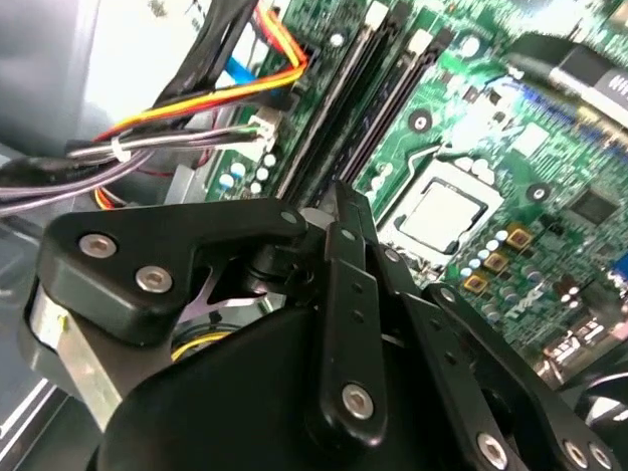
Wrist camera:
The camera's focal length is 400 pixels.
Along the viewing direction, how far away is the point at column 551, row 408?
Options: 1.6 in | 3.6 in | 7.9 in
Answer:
3.6 in
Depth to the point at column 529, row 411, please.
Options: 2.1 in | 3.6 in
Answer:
3.6 in
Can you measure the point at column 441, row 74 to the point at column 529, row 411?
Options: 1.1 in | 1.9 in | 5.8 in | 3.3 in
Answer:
5.8 in
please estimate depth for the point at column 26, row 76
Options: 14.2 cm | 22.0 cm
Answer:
22.0 cm
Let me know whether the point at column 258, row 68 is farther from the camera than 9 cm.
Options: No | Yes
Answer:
Yes
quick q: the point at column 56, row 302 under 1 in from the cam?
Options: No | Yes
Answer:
No
